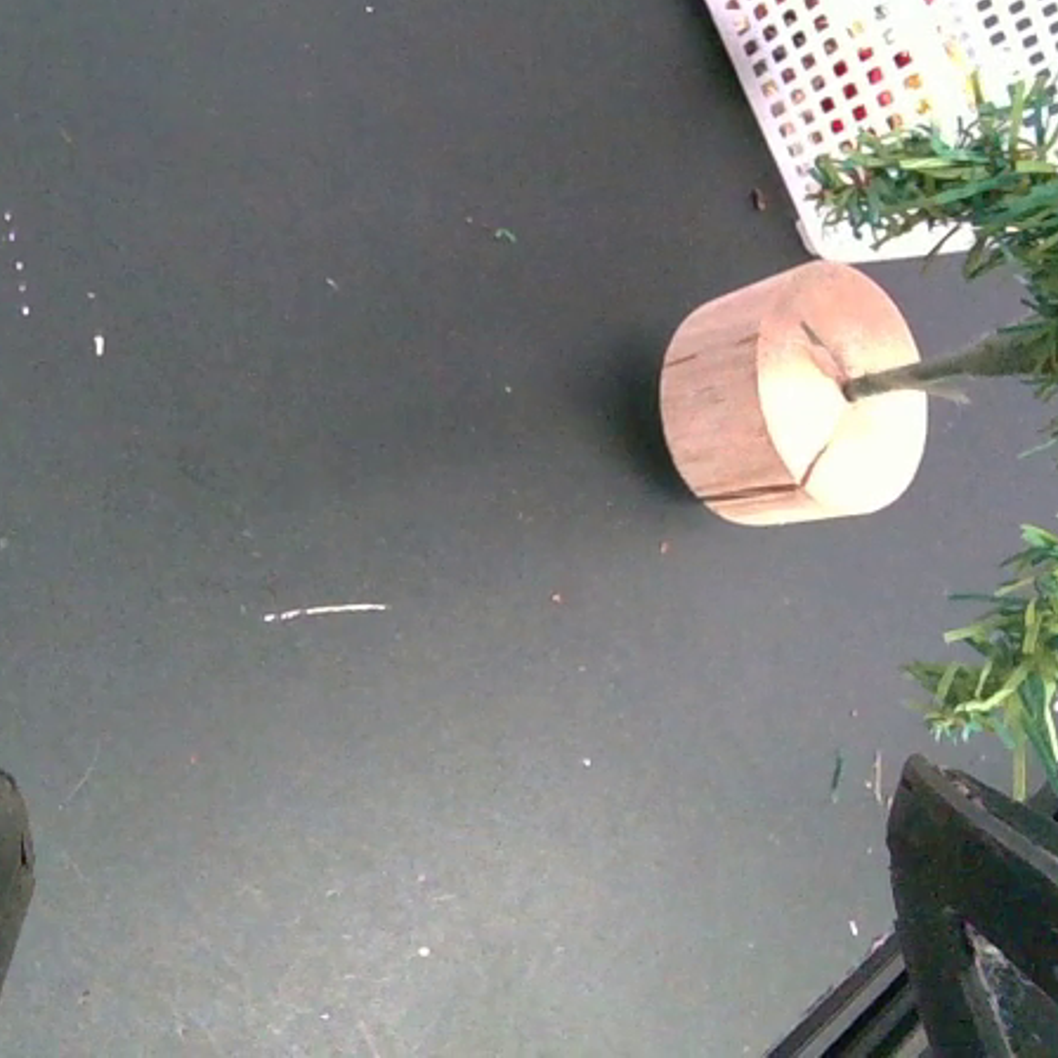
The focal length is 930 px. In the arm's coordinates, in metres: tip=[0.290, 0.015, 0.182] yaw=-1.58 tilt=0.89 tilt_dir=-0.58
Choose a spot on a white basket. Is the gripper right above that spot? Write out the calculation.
White basket: at (858, 29)
Going straight down, the gripper lands at: (84, 772)
Offset right in the picture ≈ 0.264 m
Offset up in the picture ≈ 0.305 m
Picture right, in the arm's axes = (cos(yaw), sin(yaw)) = (cos(-1.58), sin(-1.58)) = (-0.009, -1.000)
Picture up, in the arm's axes = (-sin(yaw), cos(yaw)) = (1.000, -0.009)
Move = offset right × picture right + offset up × picture up = 0.264 × (-0.009, -1.000) + 0.305 × (1.000, -0.009) = (0.303, -0.267) m
Goal = tip + move = (0.290, 0.015) + (0.303, -0.267) = (0.593, -0.252) m
Length of the move = √(0.303² + (-0.267)²) = 0.404 m
Lined up (within 0.02 m)? 0.404 ≥ 0.02, so no
